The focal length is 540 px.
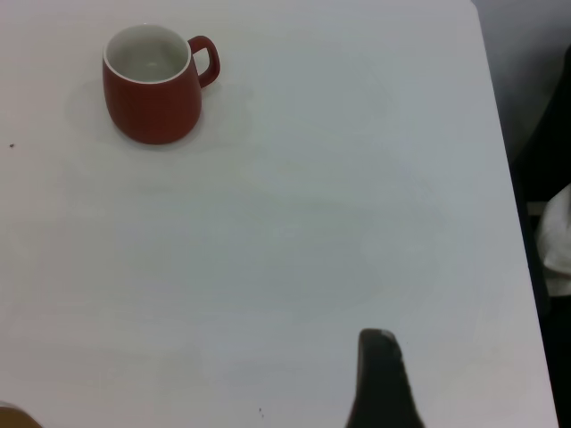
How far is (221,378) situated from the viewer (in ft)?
1.44

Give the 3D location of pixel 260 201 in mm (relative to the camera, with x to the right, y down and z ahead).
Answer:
(-19, -17, 524)

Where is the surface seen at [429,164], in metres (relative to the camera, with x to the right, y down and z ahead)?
(0.154, -0.056, 0.565)

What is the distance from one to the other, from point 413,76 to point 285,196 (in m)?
0.23

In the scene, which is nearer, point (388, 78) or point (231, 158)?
point (231, 158)

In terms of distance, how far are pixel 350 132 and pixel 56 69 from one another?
0.32m

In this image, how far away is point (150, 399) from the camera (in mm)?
427

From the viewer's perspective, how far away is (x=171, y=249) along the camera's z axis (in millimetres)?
491

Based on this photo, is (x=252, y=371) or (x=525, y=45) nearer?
(x=252, y=371)

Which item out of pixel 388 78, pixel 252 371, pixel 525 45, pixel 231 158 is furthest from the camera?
pixel 525 45

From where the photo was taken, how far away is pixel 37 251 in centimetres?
47.7

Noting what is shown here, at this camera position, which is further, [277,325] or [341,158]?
[341,158]

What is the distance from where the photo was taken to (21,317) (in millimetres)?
448

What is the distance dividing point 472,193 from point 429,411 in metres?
0.23

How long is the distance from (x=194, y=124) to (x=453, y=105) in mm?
287

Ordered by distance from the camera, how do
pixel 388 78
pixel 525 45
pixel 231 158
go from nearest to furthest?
pixel 231 158, pixel 388 78, pixel 525 45

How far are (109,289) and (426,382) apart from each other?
10.99 inches

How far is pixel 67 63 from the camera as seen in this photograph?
1.911 ft

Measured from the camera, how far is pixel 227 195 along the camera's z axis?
524mm

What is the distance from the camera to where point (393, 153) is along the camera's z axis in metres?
0.57

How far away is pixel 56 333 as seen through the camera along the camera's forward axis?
1.460 ft

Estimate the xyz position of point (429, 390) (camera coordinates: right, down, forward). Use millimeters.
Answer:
(123, 142, 452)

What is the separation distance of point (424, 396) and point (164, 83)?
34.8 cm
